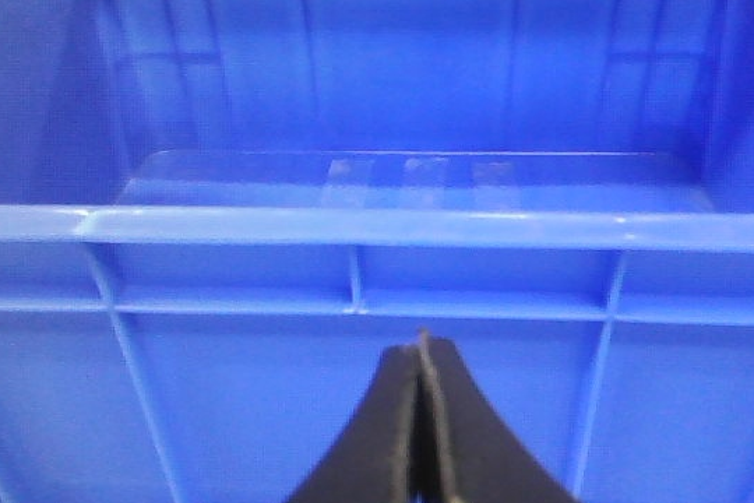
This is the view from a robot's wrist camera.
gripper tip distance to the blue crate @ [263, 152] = 0.43 metres
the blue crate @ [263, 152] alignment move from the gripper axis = 0.11 metres left; 0.07 metres down
